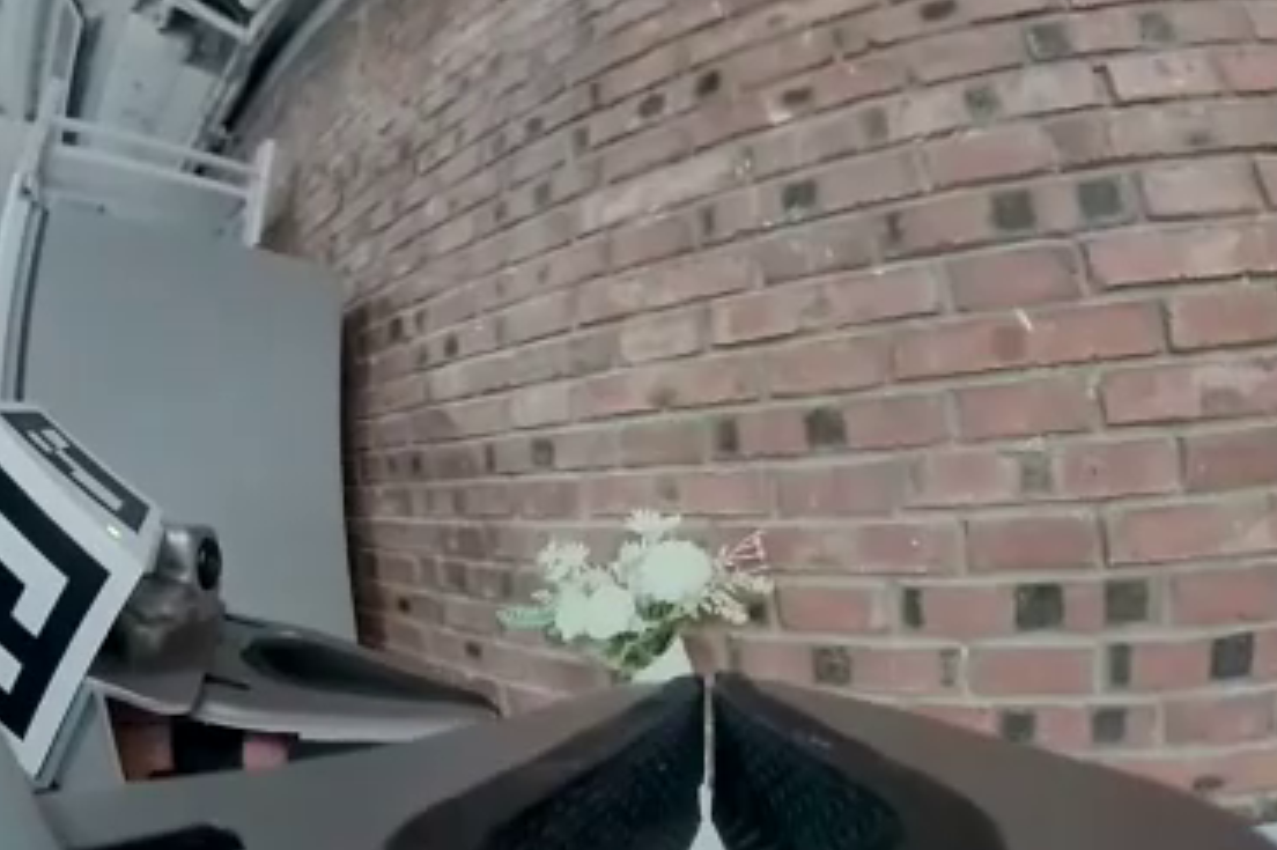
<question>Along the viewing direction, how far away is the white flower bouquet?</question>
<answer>Somewhere near 401 mm.</answer>
